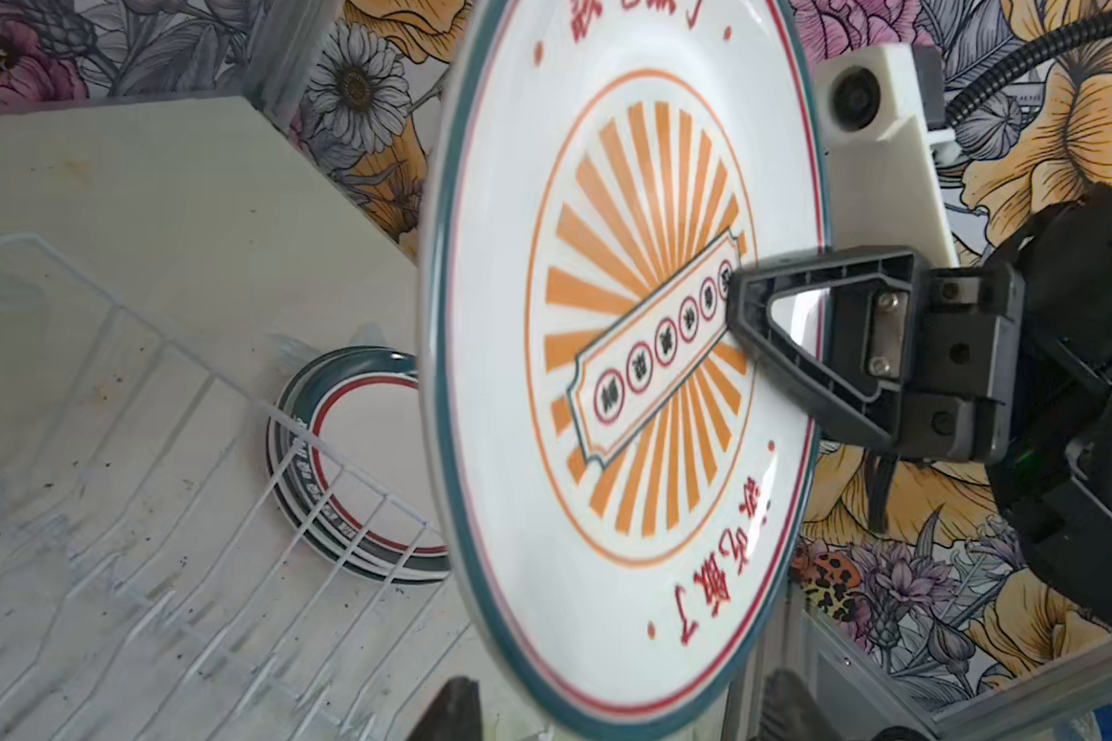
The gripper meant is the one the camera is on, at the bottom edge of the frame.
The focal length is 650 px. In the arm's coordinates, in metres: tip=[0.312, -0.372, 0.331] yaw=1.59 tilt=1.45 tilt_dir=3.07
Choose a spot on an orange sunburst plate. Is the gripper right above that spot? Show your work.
Orange sunburst plate: at (624, 350)
Going straight down, the gripper lands: below the image
Offset right in the image ≈ -0.008 m
Offset up in the image ≈ 0.067 m
Image right, in the arm's axes = (cos(yaw), sin(yaw)) = (cos(1.59), sin(1.59)) = (-0.019, 1.000)
Image up, in the arm's axes = (-sin(yaw), cos(yaw)) = (-1.000, -0.019)
Move = offset right × image right + offset up × image up = -0.008 × (-0.019, 1.000) + 0.067 × (-1.000, -0.019) = (-0.067, -0.009) m
New position = tip + move = (0.312, -0.372) + (-0.067, -0.009) = (0.245, -0.381) m
Distance to move = √((-0.067)² + (-0.009)²) = 0.068 m
Lined up (within 0.02 m)? 0.068 ≥ 0.02, so no
